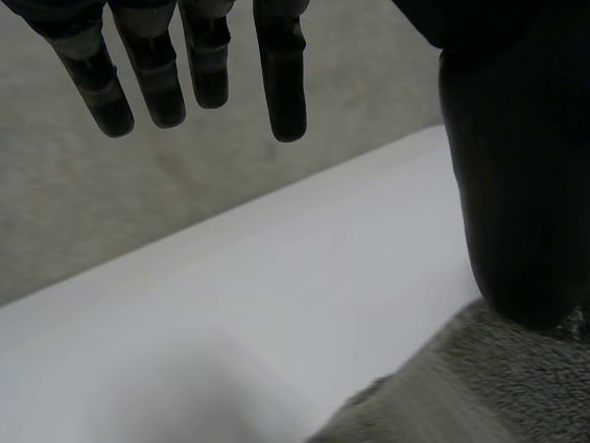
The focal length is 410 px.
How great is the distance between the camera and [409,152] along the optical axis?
76.2 cm

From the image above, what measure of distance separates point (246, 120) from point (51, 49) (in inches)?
11.65

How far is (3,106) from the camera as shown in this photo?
509 mm

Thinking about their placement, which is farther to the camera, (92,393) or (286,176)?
(286,176)

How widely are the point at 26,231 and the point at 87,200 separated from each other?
8.7 cm

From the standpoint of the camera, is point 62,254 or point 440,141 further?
point 440,141

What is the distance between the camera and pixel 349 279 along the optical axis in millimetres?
380

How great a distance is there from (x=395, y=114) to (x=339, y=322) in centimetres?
67.9

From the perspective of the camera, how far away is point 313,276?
405 millimetres

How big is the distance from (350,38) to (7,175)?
2.063 feet

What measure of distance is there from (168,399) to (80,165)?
0.403 m

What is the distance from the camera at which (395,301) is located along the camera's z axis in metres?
0.329

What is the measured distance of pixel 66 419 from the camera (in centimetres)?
29.7

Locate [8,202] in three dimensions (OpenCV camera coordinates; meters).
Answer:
(-0.374, -0.025, 0.525)

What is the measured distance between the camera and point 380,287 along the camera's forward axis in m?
0.353

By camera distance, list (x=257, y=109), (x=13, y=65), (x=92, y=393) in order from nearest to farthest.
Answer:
(x=92, y=393)
(x=13, y=65)
(x=257, y=109)

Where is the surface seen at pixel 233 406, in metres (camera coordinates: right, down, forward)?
(-0.041, 0.125, 0.270)

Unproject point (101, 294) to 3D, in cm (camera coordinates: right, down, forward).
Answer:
(-23.8, 8.9, 49.6)

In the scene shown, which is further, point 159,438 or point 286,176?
point 286,176

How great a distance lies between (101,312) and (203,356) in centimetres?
18.3

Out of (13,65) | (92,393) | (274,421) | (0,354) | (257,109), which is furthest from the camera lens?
(257,109)

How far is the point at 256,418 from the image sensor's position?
0.837ft

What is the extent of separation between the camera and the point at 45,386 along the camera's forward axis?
34.3cm
